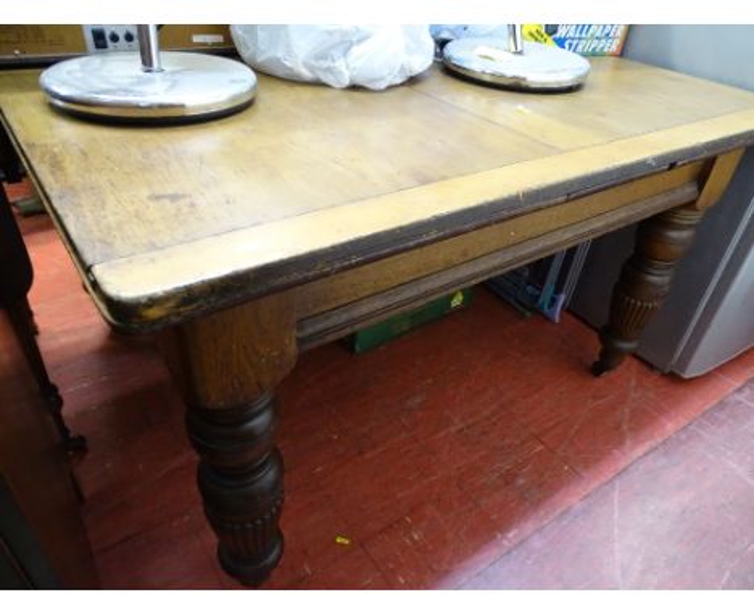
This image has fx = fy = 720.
Pick the nearer of the metal lamp base at column 150, row 87 and the plastic packaging at column 337, row 52.
Answer: the metal lamp base
depth check: the point at column 277, row 329 beyond the point at column 158, row 521? Reply YES or NO.
Answer: NO
The point at column 218, row 358 further away than the point at column 659, row 33? Reply YES or NO.
Answer: NO
how far away is the point at column 218, row 358 from the metal lamp base at column 150, row 87
No need to be exact. Say it as you would aloud.
Answer: two feet
Using depth, how far is the plastic packaging at column 337, row 52 from the point at column 158, row 521? No need to be exact. Say it as you would aloud.
Answer: four feet
